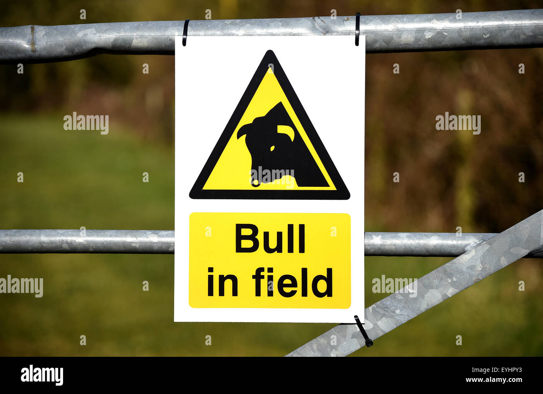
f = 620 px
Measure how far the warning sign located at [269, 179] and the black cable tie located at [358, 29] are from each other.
roughly 18.6 centimetres
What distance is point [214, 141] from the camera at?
The depth is 67.4 centimetres.
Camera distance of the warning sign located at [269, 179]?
Looks like 66.7 centimetres.
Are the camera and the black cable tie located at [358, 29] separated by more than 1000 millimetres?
No
